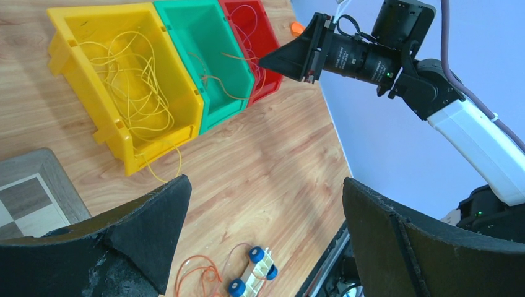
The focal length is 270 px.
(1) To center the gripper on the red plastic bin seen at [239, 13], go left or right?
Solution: Left!
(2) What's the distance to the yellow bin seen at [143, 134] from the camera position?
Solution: I'd say 14.6 inches.
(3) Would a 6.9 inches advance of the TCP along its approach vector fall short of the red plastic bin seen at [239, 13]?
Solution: yes
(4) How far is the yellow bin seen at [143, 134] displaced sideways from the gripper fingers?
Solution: It's 6.8 inches to the left.
